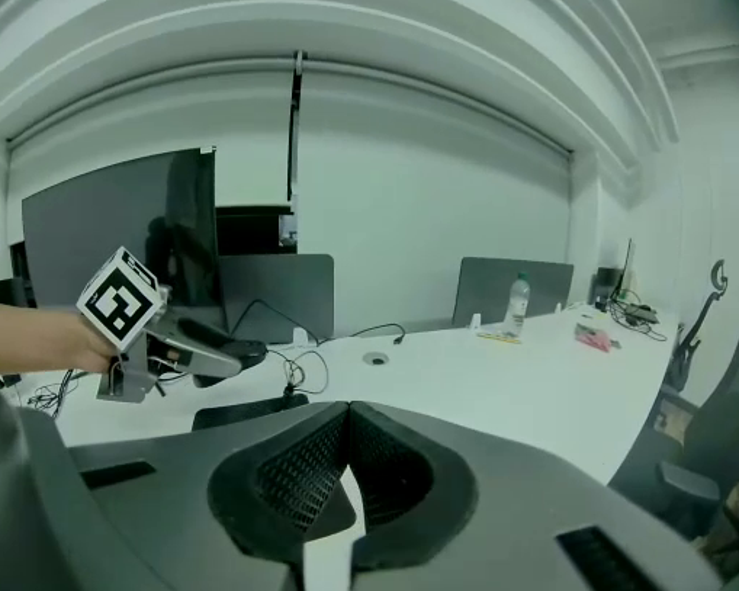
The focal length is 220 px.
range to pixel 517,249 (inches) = 43.9
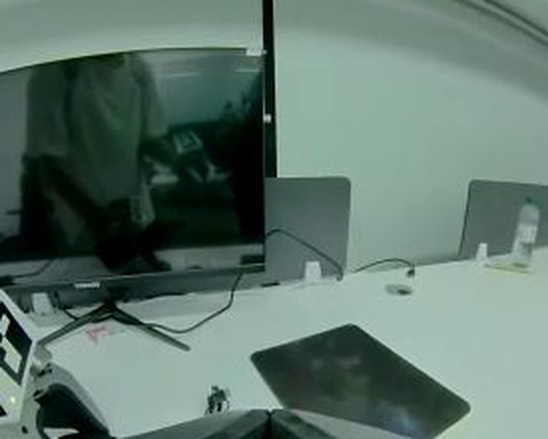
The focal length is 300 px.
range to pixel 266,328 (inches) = 20.5
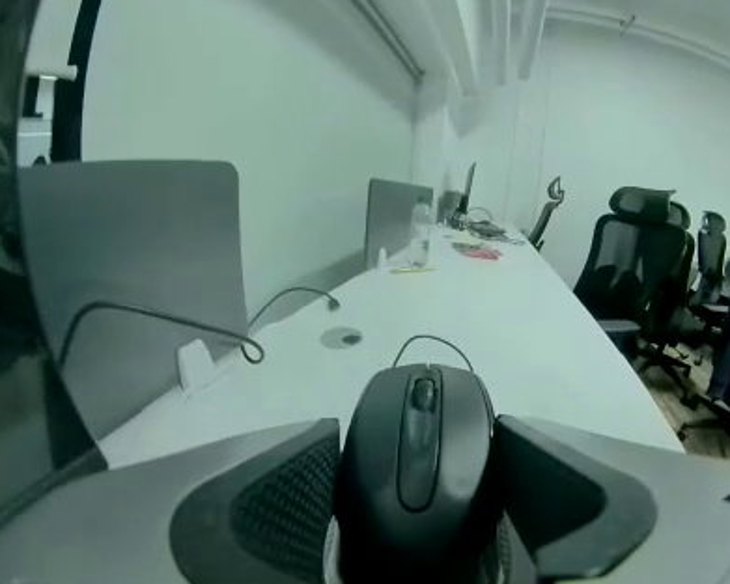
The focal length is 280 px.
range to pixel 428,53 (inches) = 50.6
